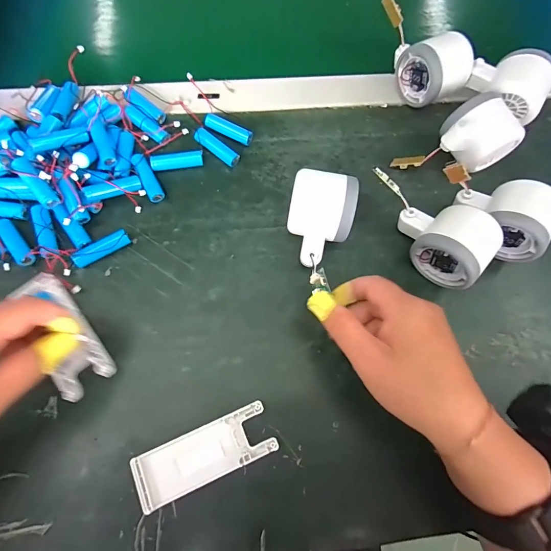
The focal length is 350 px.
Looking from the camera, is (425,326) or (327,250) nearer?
(425,326)

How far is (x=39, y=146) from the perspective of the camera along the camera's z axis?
0.321 m

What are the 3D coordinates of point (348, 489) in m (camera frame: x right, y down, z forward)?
(0.058, 0.170, 0.280)

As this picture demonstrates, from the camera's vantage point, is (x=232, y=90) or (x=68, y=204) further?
(x=232, y=90)

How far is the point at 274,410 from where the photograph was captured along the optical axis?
11.52 inches

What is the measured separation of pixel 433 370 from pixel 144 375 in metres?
0.225

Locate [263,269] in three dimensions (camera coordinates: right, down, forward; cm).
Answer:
(-1.1, -0.6, 33.0)

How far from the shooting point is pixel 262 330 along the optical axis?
31.0 cm

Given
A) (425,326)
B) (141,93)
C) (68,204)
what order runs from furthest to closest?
(141,93), (68,204), (425,326)

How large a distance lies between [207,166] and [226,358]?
7.62 inches

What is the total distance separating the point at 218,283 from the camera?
324 mm

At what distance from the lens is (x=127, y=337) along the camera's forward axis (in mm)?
308

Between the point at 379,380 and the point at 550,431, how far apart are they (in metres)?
0.116

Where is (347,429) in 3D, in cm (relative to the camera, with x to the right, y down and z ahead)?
(5.9, 12.7, 29.1)

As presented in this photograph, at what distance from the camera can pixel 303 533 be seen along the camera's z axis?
10.47 inches

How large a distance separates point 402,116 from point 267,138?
0.505 ft

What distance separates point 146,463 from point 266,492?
9.5cm

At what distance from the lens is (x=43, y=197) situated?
0.996ft

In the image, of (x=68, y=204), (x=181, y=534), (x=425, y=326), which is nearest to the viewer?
(x=425, y=326)

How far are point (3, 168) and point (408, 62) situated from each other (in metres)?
0.402

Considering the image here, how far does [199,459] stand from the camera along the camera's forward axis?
0.905 ft

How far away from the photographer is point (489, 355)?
315 millimetres

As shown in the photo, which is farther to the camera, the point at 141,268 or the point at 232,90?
the point at 232,90
